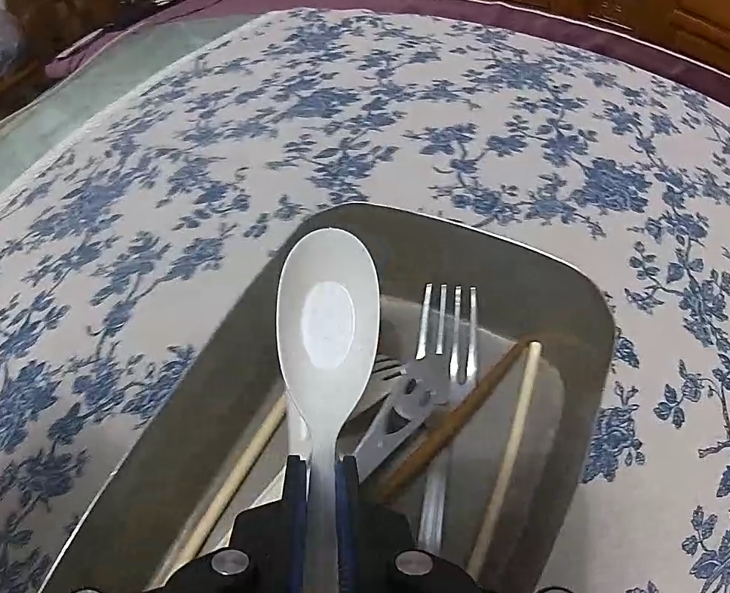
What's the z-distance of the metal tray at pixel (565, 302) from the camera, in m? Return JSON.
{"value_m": 0.162}

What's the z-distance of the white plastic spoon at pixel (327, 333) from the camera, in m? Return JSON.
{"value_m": 0.143}

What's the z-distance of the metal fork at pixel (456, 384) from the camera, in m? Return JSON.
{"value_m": 0.185}

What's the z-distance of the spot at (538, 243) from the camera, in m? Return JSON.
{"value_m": 0.239}

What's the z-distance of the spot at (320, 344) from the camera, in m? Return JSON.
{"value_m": 0.141}

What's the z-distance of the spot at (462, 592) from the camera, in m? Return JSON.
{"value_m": 0.066}

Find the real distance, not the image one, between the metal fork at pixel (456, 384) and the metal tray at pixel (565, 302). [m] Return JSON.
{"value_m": 0.055}

